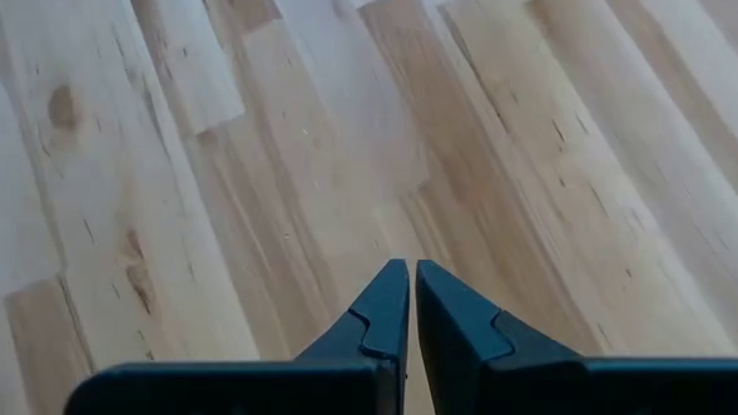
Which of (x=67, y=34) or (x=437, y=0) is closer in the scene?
(x=437, y=0)

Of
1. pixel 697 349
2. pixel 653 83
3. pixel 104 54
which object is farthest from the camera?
pixel 104 54

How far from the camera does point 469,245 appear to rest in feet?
0.709

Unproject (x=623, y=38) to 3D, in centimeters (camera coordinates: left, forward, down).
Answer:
(-14.6, 22.8, -9.7)

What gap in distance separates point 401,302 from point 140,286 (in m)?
0.206

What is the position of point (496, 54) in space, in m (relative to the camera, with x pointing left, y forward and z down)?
(-0.074, 0.235, -0.089)

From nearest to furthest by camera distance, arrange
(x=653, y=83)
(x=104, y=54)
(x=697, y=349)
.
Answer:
(x=697, y=349), (x=653, y=83), (x=104, y=54)

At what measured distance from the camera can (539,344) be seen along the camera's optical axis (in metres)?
0.063

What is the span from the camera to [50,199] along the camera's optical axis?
249 mm

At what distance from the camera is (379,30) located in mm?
246

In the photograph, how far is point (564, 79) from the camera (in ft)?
0.747

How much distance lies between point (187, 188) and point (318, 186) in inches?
3.10

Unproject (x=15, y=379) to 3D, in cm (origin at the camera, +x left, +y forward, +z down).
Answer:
(19.7, 22.9, 9.6)

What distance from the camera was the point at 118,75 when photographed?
10.25 inches

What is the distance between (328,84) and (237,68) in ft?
0.195

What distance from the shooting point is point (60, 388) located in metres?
0.225

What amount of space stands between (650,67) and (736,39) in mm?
48

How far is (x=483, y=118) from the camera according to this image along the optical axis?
229 millimetres

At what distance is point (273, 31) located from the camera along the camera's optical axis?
0.254m

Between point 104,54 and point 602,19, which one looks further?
point 104,54

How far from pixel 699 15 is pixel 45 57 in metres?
0.403

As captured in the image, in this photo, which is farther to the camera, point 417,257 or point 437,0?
point 437,0

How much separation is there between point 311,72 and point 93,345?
7.84 inches
